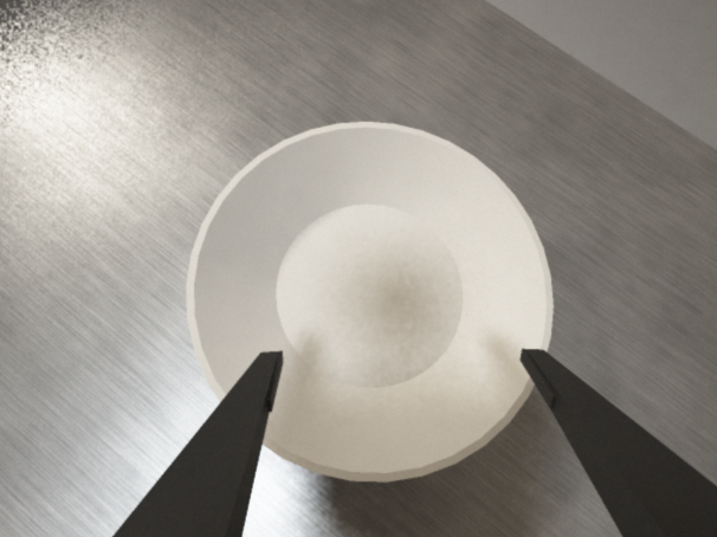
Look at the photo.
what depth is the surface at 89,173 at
21.0 cm
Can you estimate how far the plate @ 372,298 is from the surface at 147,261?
10.3 cm
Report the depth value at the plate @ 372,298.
20.0 cm
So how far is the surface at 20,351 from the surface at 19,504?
5.8 cm
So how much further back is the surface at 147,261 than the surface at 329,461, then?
3.7 cm
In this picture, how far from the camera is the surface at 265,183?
19.6 cm
